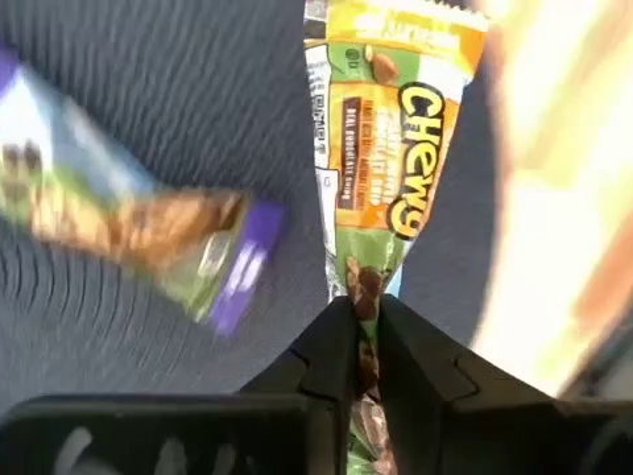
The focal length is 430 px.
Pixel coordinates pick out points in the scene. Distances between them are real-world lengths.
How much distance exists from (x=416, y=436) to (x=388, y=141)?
57 millimetres

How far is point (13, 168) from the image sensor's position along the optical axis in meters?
0.12

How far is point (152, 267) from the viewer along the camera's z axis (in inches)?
5.21

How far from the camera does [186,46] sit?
120 mm

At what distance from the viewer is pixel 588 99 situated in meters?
0.13

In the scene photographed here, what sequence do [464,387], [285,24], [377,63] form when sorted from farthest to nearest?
[285,24]
[377,63]
[464,387]

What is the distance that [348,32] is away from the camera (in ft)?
0.29

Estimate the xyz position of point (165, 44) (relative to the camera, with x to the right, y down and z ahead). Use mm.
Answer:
(-42, -54, 119)

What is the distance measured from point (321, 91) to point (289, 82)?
0.120 feet

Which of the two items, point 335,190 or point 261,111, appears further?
point 261,111

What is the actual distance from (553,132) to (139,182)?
0.13 meters

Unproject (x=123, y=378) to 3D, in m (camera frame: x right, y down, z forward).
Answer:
(-0.069, 0.050, 0.152)

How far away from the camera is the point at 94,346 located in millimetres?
148

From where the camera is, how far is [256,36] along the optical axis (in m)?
0.12

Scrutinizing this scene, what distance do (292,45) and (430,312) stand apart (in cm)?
10.0

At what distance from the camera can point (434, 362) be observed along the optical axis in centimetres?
6.9

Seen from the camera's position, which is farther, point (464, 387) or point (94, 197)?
point (94, 197)

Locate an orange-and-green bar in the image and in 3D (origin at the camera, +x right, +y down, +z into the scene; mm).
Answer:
(393, 147), at (16, -19, 91)
